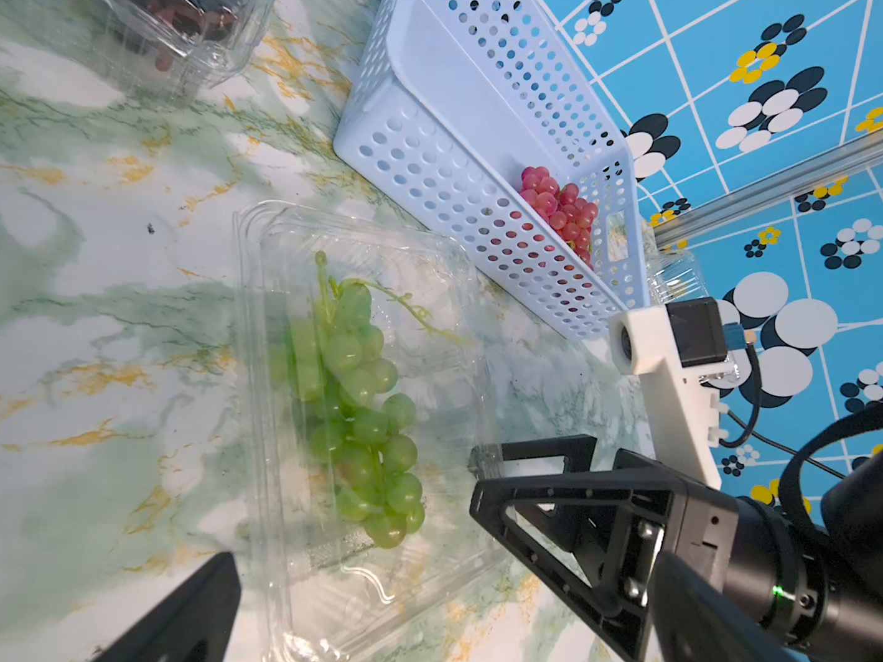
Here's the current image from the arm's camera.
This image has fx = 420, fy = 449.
up or down in the cam view to aim at the basket seen at (432, 161)
Answer: Up.
